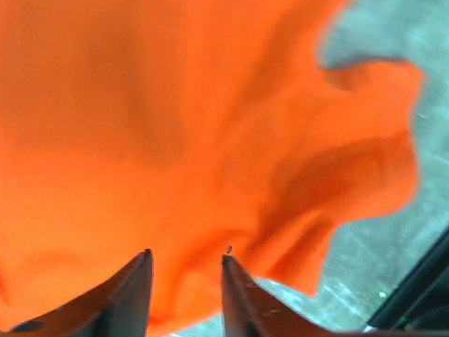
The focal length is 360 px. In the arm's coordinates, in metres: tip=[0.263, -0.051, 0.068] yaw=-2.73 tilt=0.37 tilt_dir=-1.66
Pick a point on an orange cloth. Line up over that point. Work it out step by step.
Orange cloth: at (87, 129)
Going straight down, the gripper lands at: (171, 192)
Offset right in the image ≈ -0.039 m
Offset up in the image ≈ 0.038 m
Image right, in the arm's axes = (cos(yaw), sin(yaw)) = (cos(-2.73), sin(-2.73)) = (-0.916, -0.400)
Image up, in the arm's axes = (-sin(yaw), cos(yaw)) = (0.400, -0.916)
Move = offset right × image right + offset up × image up = -0.039 × (-0.916, -0.400) + 0.038 × (0.400, -0.916) = (0.051, -0.019) m
Goal = tip + move = (0.263, -0.051) + (0.051, -0.019) = (0.314, -0.070) m
Length of the move = √(0.051² + (-0.019)²) = 0.054 m
Lined up to begin with (within 0.02 m)? 0.054 ≥ 0.02, so no
